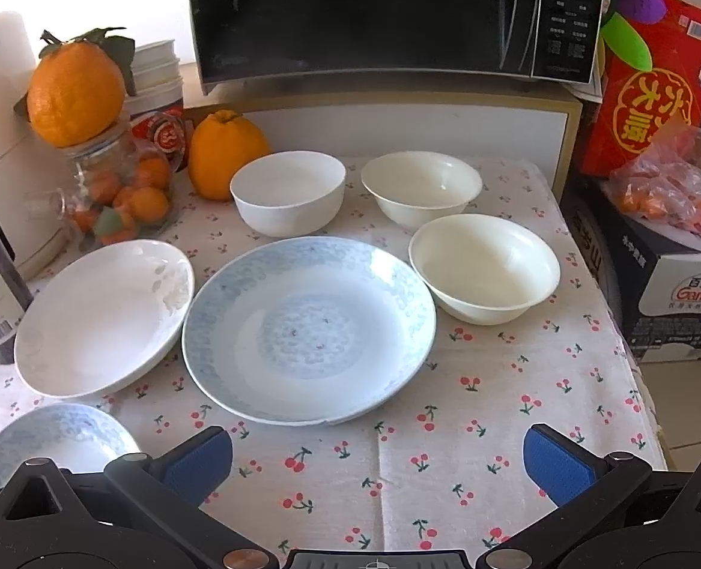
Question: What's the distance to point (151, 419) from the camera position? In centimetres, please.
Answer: Around 27.7 cm

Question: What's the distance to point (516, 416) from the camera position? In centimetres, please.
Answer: Around 26.6 cm

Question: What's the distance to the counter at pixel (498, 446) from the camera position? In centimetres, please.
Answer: Around 25.1 cm

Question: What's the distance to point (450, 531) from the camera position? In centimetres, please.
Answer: Around 21.4 cm

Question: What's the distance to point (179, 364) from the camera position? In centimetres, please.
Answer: Around 31.4 cm

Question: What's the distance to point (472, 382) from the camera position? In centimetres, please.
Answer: Around 28.9 cm

